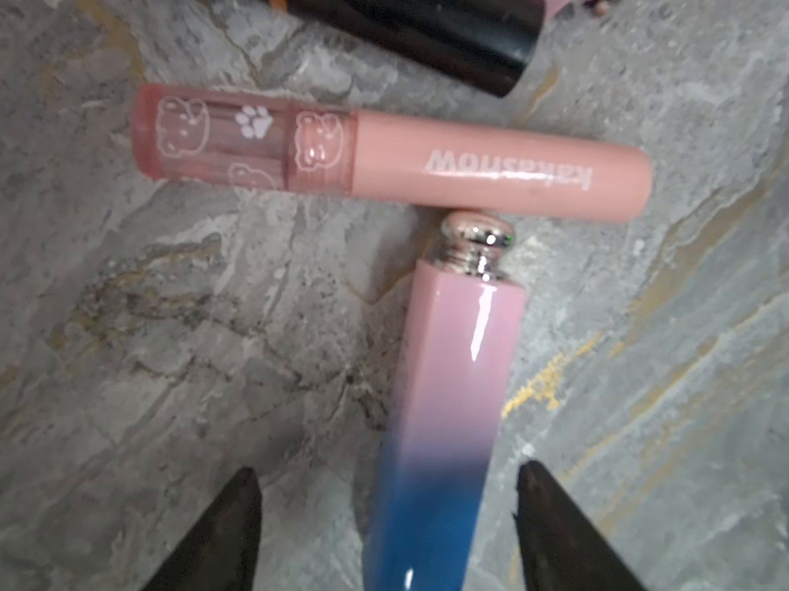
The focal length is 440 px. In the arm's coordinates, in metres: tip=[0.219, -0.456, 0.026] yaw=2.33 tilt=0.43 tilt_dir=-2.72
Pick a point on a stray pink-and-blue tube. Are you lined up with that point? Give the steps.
Stray pink-and-blue tube: at (451, 376)
Where the gripper would land: (389, 481)
Error right in the image ≈ 0.011 m
Error up in the image ≈ 0.025 m
Image right, in the arm's axes = (cos(yaw), sin(yaw)) = (cos(2.33), sin(2.33)) = (-0.688, 0.725)
Image up, in the arm's axes = (-sin(yaw), cos(yaw)) = (-0.725, -0.688)
Move = error right × image right + error up × image up = 0.011 × (-0.688, 0.725) + 0.025 × (-0.725, -0.688) = (-0.026, -0.009) m
Goal = tip + move = (0.219, -0.456) + (-0.026, -0.009) = (0.193, -0.465) m
Length of the move = √((-0.026)² + (-0.009)²) = 0.028 m
Lined up (within 0.02 m)? 0.028 ≥ 0.02, so no
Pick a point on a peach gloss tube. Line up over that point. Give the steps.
Peach gloss tube: at (451, 163)
Where the gripper would land: (389, 481)
Error right in the image ≈ 0.012 m
Error up in the image ≈ 0.063 m
Image right, in the arm's axes = (cos(yaw), sin(yaw)) = (cos(2.33), sin(2.33)) = (-0.688, 0.725)
Image up, in the arm's axes = (-sin(yaw), cos(yaw)) = (-0.725, -0.688)
Move = error right × image right + error up × image up = 0.012 × (-0.688, 0.725) + 0.063 × (-0.725, -0.688) = (-0.054, -0.035) m
Goal = tip + move = (0.219, -0.456) + (-0.054, -0.035) = (0.165, -0.491) m
Length of the move = √((-0.054)² + (-0.035)²) = 0.064 m
Lined up to begin with (within 0.02 m)? 0.064 ≥ 0.02, so no
